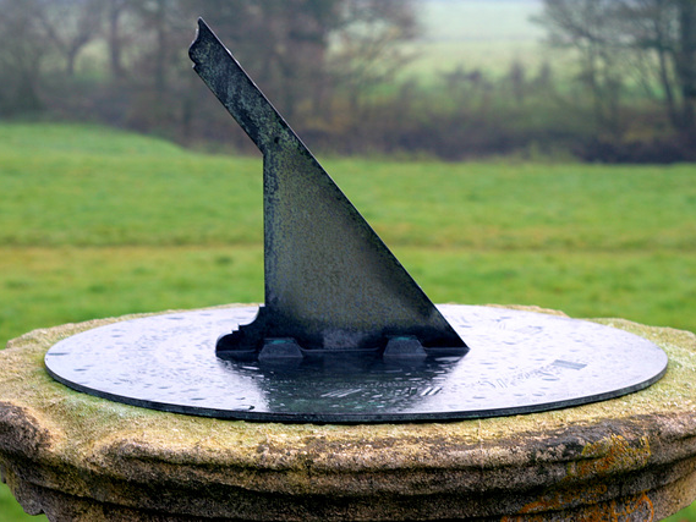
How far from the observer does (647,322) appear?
698 cm

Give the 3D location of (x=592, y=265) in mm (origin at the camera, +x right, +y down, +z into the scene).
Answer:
(2592, 52, 9266)

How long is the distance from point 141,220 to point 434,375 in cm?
933

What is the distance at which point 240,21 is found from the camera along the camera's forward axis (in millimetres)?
18568

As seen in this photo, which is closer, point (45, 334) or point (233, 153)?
point (45, 334)

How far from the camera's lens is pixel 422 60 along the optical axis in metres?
19.9

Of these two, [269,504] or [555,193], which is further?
[555,193]

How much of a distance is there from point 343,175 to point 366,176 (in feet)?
1.36

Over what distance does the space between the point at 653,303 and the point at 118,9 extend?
636 inches

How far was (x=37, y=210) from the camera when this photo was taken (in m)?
11.7

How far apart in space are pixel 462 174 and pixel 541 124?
3.61m

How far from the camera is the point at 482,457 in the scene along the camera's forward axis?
6.95 feet

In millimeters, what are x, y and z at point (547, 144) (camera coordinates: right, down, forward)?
(4121, -2402, 18066)

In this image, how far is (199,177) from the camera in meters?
14.4

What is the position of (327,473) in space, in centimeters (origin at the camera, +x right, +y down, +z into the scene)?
(-5, 51, 211)

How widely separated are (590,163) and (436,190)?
4.85m

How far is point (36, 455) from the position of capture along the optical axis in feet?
7.62

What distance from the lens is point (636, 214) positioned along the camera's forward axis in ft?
39.4

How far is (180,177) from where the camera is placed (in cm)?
1437

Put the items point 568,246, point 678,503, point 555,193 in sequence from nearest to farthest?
point 678,503
point 568,246
point 555,193

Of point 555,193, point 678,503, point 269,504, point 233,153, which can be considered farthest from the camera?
point 233,153

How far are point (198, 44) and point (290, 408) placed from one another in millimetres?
1256
